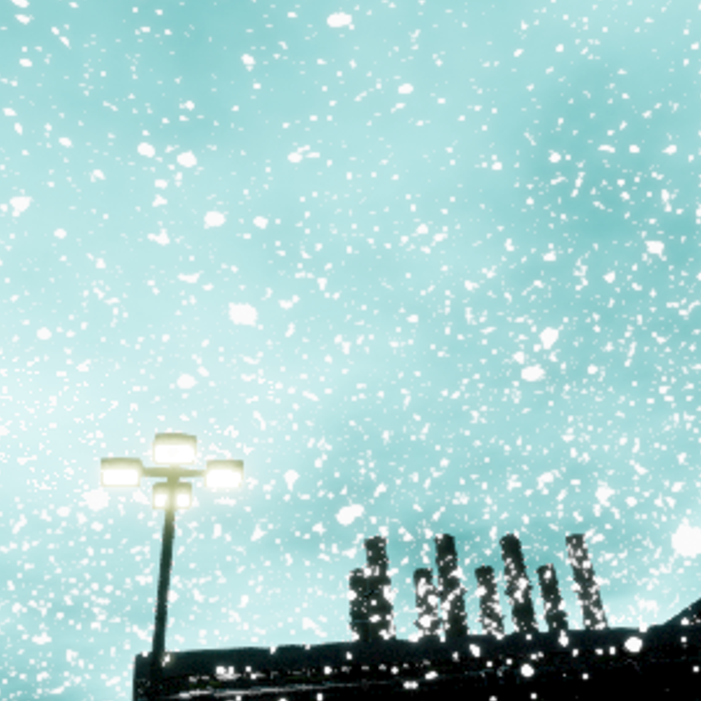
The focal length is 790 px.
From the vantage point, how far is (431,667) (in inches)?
1114

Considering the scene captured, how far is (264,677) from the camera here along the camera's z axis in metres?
27.3

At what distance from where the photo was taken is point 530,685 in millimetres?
26880

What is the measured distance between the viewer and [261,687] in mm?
25847

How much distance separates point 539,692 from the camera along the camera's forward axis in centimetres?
2690

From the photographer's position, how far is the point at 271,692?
2558 cm

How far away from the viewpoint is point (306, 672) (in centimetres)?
2730

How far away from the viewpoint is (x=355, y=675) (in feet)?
91.2
